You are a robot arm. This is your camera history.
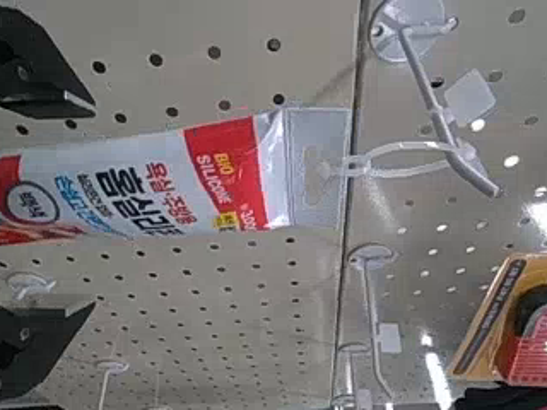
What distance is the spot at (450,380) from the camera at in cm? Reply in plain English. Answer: It's 50.8 centimetres away.
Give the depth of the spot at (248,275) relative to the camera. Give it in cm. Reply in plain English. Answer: I'd say 30.9 centimetres.
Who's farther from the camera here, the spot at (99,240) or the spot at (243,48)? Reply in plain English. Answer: It's the spot at (99,240).
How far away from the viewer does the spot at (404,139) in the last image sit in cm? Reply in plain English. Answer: About 21.8 centimetres from the camera.
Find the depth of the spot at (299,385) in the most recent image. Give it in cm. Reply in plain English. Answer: About 49.7 centimetres from the camera.
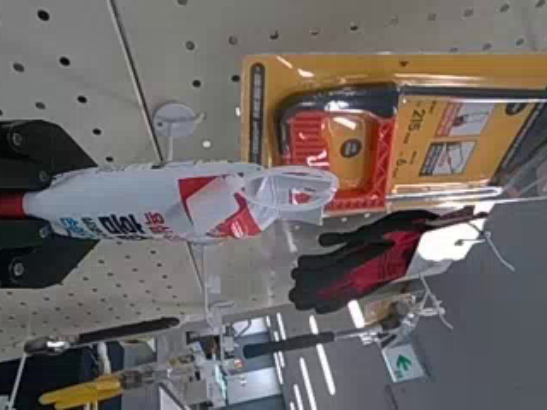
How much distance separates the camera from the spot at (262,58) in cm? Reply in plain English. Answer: Somewhere near 19.6 centimetres.
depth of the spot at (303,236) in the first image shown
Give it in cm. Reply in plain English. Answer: About 27.5 centimetres.
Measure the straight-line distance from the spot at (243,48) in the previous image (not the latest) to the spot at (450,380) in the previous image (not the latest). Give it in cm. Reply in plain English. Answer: Close to 52.1 centimetres.
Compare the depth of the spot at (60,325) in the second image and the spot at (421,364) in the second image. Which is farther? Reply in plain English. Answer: The spot at (421,364) in the second image sits farther back.
